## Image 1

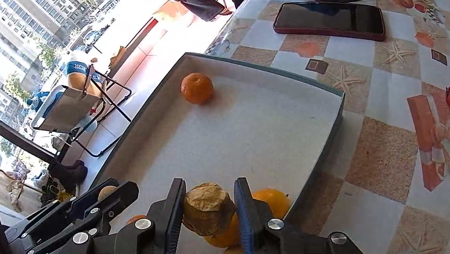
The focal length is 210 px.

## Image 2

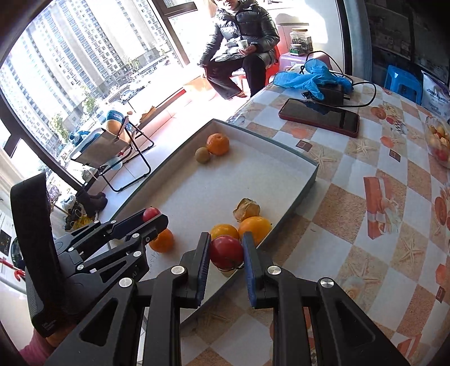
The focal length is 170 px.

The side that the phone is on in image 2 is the right.
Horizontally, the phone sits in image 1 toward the right.
